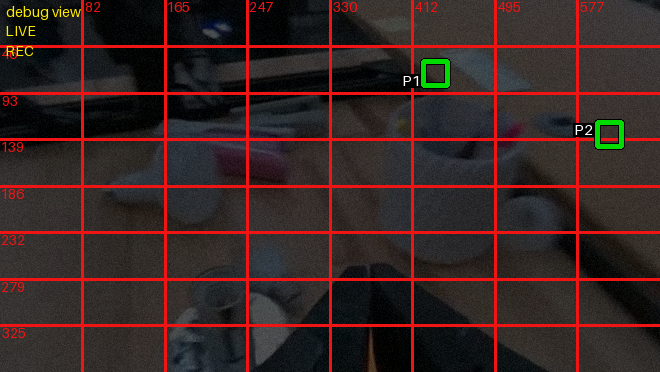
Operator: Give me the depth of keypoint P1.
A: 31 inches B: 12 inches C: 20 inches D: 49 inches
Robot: A: 31 inches
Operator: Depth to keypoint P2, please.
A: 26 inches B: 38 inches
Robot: A: 26 inches
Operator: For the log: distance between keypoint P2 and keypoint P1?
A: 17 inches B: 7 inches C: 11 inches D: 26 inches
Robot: C: 11 inches
